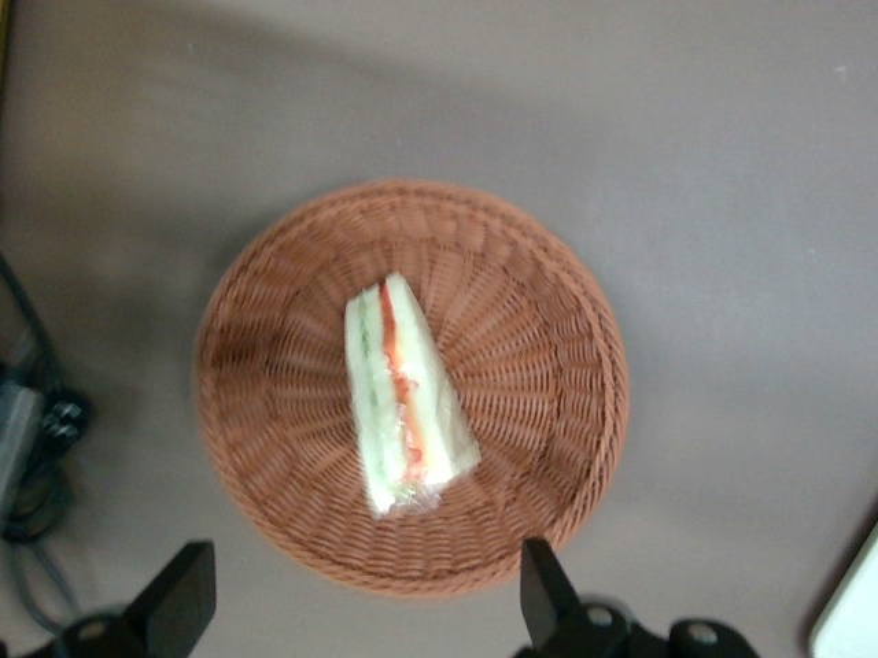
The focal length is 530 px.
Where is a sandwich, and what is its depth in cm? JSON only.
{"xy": [401, 398], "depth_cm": 30.9}
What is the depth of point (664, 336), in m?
0.40
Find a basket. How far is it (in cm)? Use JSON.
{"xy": [262, 344], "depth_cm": 38.9}
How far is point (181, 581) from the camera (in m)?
0.12
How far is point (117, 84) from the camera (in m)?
0.38
